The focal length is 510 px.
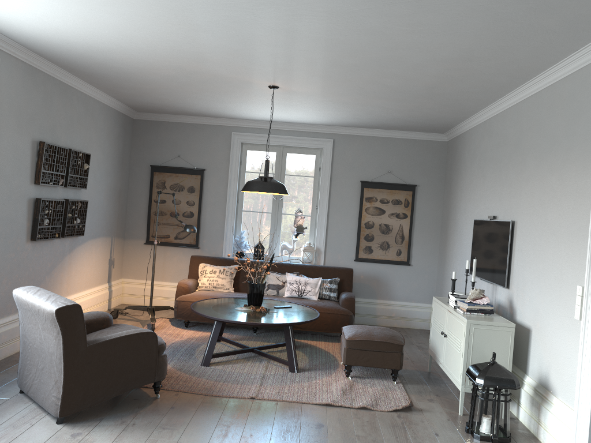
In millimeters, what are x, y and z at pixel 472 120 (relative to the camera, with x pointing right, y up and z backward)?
(2040, 1126, -5883)

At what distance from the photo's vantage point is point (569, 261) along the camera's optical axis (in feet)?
11.5

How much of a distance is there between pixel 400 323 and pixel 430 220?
4.95 feet

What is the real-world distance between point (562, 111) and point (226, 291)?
4231mm

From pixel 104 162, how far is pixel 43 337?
3427 mm

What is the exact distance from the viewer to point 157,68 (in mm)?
4782

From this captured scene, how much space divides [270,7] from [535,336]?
3.09m

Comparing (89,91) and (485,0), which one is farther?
(89,91)

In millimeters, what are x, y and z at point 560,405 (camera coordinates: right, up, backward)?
(1793, -1269, -3460)

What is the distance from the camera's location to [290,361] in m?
4.76

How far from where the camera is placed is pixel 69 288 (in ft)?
18.9

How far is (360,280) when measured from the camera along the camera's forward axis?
7.23 meters

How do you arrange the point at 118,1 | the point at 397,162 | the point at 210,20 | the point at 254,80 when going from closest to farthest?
the point at 118,1
the point at 210,20
the point at 254,80
the point at 397,162

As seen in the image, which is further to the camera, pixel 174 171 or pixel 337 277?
pixel 174 171

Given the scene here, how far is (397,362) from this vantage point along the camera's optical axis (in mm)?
4607

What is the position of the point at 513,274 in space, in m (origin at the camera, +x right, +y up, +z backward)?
(1.91, -0.49, -4.48)

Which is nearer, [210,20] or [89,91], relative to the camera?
[210,20]

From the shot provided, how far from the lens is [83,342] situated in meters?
3.38

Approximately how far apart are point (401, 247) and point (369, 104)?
238 cm

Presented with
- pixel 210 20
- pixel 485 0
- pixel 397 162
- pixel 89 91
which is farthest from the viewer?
pixel 397 162

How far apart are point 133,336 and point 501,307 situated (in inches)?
127

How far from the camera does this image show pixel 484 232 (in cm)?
521

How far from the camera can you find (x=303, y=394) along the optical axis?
4206mm
